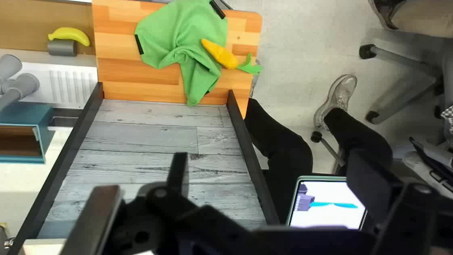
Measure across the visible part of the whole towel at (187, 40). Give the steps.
Physical size ~ 19.4 cm
Opposite edges: (157, 10), (220, 73)
Size in pixels = sqrt((220 - 157)**2 + (73 - 10)**2) = 89 px
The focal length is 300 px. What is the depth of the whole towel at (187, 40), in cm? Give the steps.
Distance from the camera = focal length * physical size / size in pixels = 300 * 19.4 / 89 = 65.4 cm
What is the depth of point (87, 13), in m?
0.746
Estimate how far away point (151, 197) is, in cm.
11.2
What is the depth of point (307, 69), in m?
1.330
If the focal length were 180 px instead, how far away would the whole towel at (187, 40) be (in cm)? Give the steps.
Distance from the camera = focal length * physical size / size in pixels = 180 * 19.4 / 89 = 39.2 cm
